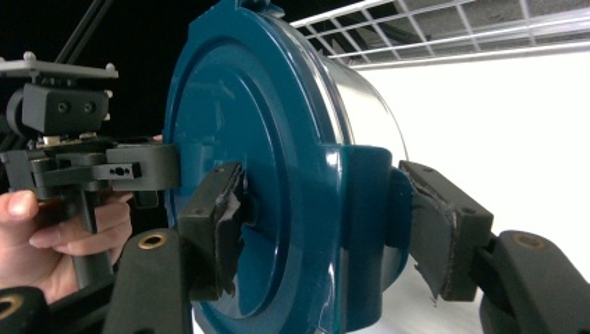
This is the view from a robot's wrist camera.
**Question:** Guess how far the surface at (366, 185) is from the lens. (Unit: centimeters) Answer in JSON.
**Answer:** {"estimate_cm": 7.6}

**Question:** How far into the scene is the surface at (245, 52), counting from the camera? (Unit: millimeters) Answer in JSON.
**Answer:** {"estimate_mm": 102}

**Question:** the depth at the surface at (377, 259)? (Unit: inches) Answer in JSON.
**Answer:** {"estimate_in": 3.1}

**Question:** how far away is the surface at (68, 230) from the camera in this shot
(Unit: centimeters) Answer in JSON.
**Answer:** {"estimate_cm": 18.8}

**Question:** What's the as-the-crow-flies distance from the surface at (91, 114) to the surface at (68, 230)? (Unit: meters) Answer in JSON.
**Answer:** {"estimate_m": 0.079}

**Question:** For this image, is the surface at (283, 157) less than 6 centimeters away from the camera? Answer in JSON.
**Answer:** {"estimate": false}

